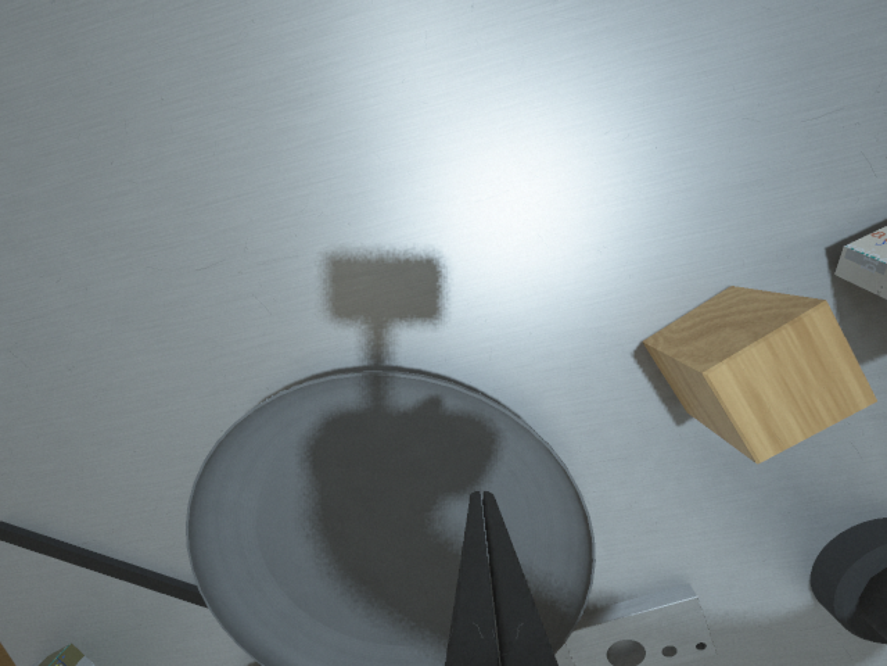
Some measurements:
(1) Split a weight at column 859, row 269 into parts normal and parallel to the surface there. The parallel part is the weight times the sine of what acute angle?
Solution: Approximately 90°.
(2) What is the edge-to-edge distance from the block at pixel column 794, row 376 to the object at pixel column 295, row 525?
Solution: Approximately 8.2 centimeters.
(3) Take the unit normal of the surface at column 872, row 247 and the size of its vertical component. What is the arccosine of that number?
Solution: Approximately 62°.
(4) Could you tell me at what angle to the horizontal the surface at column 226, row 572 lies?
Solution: Approximately 27°.
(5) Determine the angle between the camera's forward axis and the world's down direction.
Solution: Approximately 14°.
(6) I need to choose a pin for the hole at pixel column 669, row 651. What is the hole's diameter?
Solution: Approximately 1.1 centimeters.
